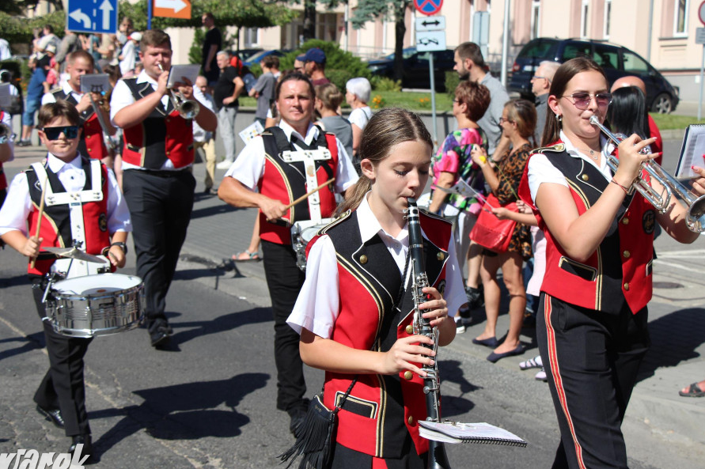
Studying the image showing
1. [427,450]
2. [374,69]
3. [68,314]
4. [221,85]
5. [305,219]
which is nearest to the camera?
[427,450]

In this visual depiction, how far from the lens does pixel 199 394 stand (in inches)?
226

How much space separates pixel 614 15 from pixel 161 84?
30.7m

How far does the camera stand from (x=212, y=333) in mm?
7202

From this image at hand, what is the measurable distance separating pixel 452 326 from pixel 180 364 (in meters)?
3.94

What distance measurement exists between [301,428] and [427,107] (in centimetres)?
1751

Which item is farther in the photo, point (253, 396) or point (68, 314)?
point (253, 396)

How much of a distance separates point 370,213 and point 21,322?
18.0ft

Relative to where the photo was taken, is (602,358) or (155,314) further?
(155,314)

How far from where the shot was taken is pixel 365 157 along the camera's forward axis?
284 centimetres

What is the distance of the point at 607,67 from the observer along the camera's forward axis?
21.5m

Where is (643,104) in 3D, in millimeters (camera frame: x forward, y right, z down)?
(4264, 1481, -664)

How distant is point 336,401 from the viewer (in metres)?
2.77

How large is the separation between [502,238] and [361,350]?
3.92m

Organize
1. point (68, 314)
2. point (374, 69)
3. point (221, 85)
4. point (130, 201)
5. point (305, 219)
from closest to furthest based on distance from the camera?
point (68, 314), point (305, 219), point (130, 201), point (221, 85), point (374, 69)

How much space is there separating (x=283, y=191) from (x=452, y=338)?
95.3 inches

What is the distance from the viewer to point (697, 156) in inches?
134

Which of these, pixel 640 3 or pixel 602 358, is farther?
pixel 640 3

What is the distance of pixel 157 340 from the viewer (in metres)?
6.64

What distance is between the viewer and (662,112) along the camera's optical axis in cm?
2369

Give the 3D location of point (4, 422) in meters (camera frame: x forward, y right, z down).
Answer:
(5.16, -2.11, 1.14)

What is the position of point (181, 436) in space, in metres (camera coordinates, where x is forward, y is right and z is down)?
(5.03, -1.01, 1.20)

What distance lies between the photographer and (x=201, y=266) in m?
9.73
